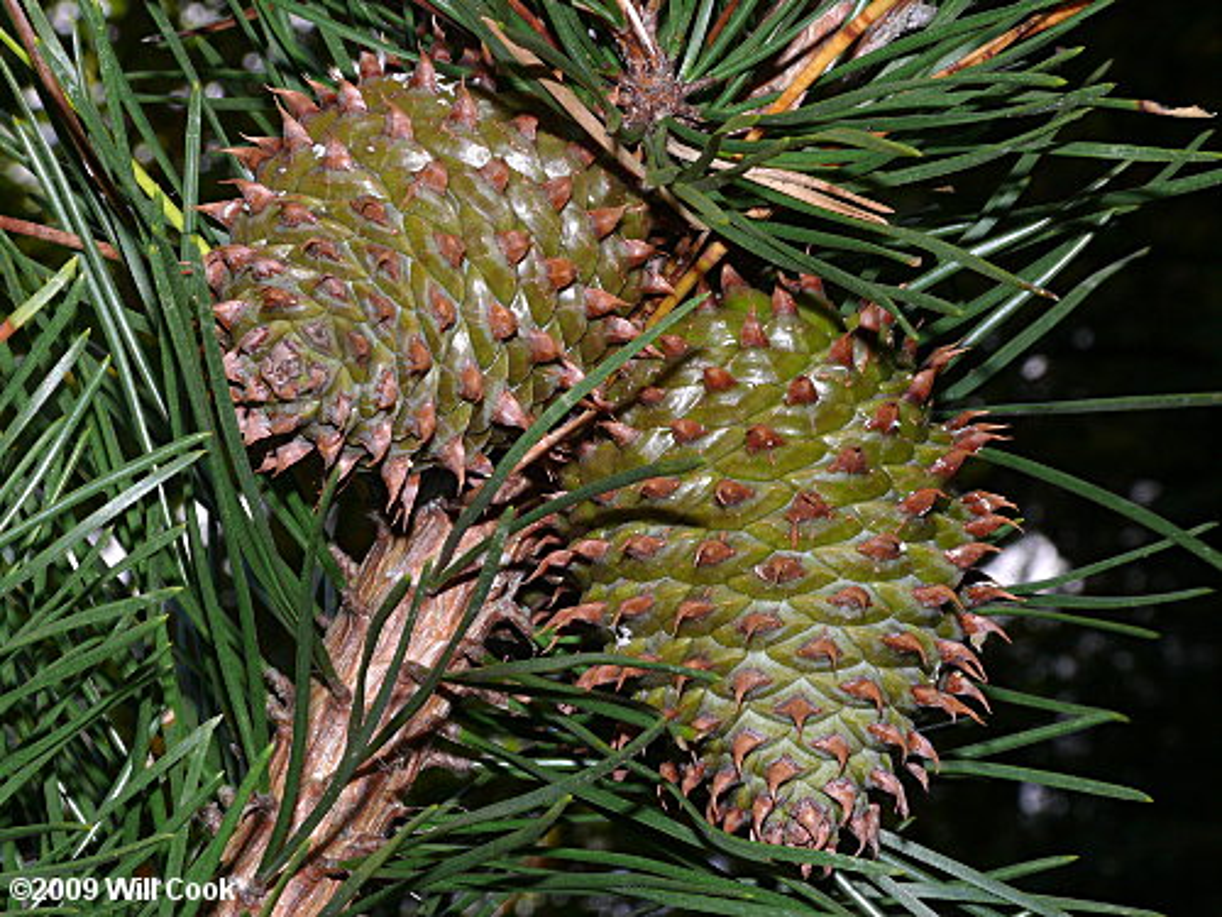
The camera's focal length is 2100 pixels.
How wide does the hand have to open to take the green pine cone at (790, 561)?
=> Around 6.3 centimeters, I'd say.
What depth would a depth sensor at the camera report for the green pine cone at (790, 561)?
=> Roughly 28.2 centimeters from the viewpoint.
